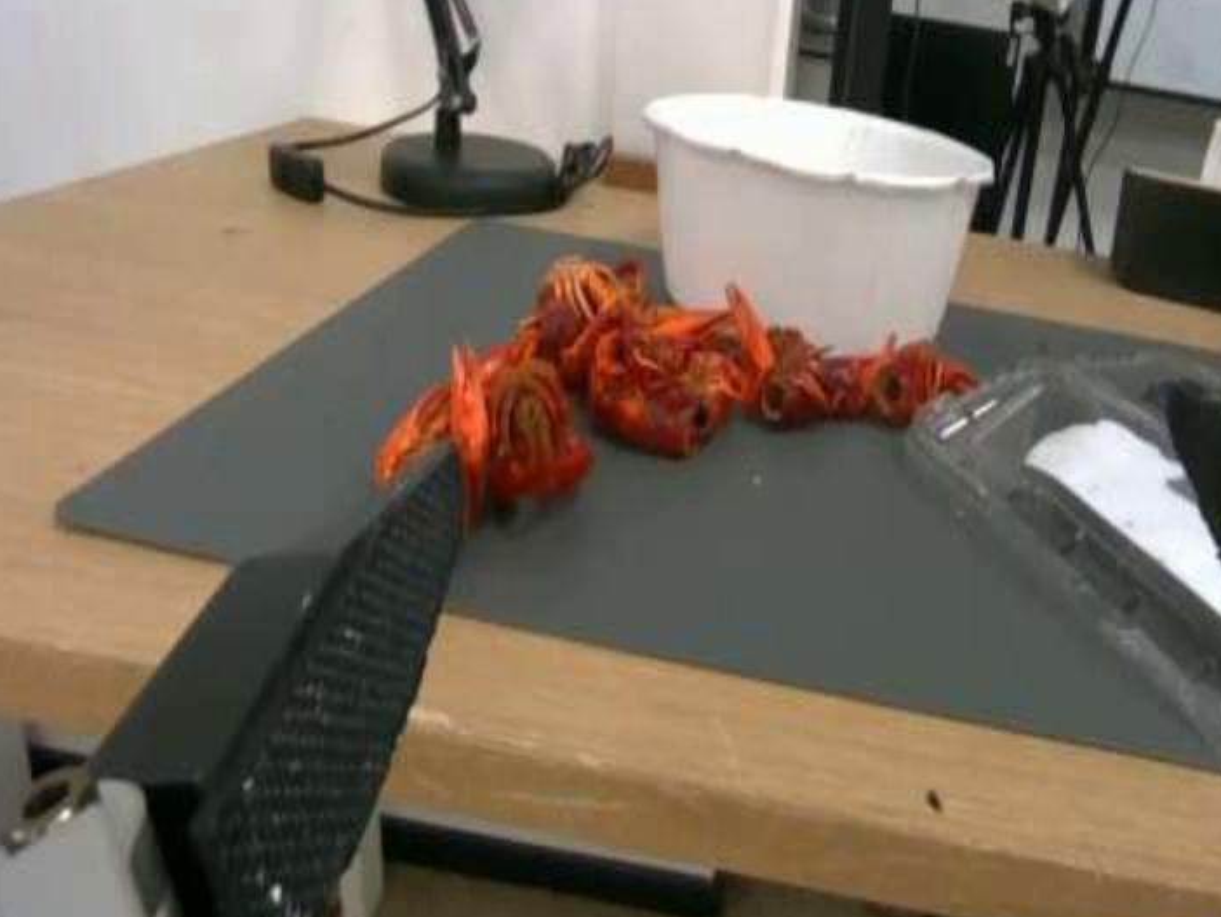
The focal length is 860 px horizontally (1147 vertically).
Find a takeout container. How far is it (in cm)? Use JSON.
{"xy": [825, 207], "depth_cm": 45.7}
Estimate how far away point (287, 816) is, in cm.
7.6
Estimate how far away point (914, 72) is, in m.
2.648
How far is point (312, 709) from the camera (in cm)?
8.0
